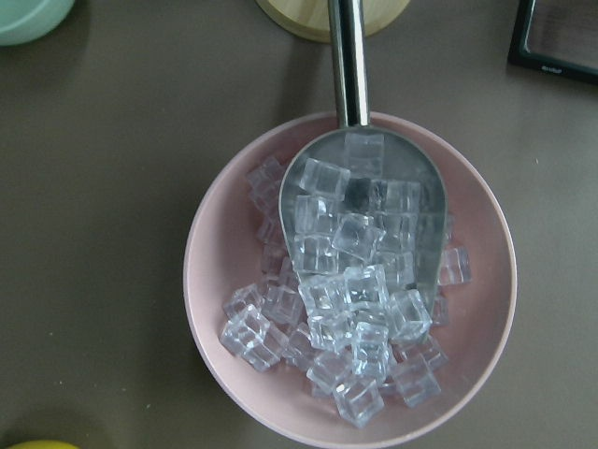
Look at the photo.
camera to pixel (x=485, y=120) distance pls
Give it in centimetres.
~35.8 cm.
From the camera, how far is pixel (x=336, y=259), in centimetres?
~27.0 cm.
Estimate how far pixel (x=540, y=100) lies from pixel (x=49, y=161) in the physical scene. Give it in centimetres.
~41.0 cm.
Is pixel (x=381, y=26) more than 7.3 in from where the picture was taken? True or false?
True.
